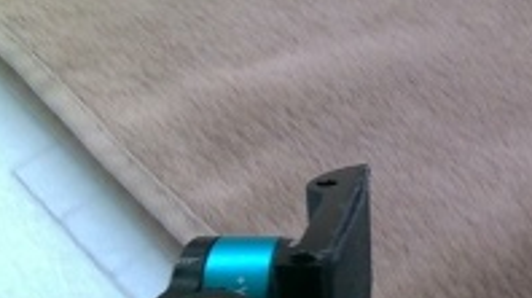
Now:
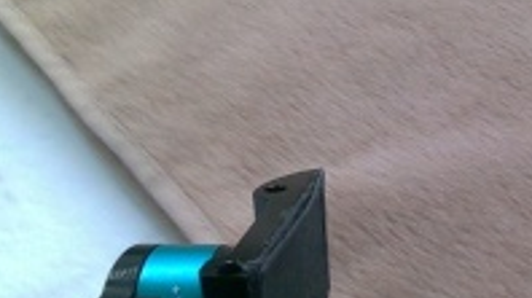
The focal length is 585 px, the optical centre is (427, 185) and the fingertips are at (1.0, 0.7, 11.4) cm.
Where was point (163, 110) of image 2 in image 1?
[60, 21]
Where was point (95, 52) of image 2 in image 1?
out of view
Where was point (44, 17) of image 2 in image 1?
out of view
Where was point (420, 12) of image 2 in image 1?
out of view
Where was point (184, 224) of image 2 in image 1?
[78, 128]
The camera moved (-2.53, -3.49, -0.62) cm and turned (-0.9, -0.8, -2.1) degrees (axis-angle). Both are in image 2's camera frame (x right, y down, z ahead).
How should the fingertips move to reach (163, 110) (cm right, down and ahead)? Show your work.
In image 1: (60, 21)
Lens distortion: small
Without the rotation = (60, 21) rotated by (0.9, 0.8, 2.1) degrees = (76, -1)
Disparity in y = -1 - 110 = -111 px
Pixels from centre = -1 - 185 = -186 px
Depth = (focal length * move down - pixels from centre * move ahead) / disparity = (585 * (-3.49) - (-186) * (-0.62)) / (-111) = (-2041.65 - 115.32) / (-111) = -2156.97 / (-111) = 19.4 cm
Right of the camera = (x - centre x) * depth / focal length = (163 - 427) * 19.4 / 585 = -8.8 cm
Down from the camera = (y - centre y) * depth / focal length = (110 - 185) * 19.4 / 585 = -2.5 cm
Offset = (right, down, depth) - fingertips = (-8.8, -2.5, 19.4) - (1.0, 0.7, 11.4) = (-9.8, -3.2, 8.0) cm
Would the fingertips close on that exact spot? no
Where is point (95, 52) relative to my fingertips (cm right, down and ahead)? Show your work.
In image 1: out of view, so can't triangulate
Depth: about 20.1 cm
Right of the camera = (x - centre x) * depth / focal length = (95 - 427) * 20.1 / 585 = -11.4 cm
Down from the camera = (y - centre y) * depth / focal length = (52 - 185) * 20.1 / 585 = -4.6 cm
Offset = (right, down, depth) - fingertips = (-11.4, -4.6, 20.1) - (1.0, 0.7, 11.4) = (-12.4, -5.3, 8.7) cm
Would the fingertips close on that exact spot? no
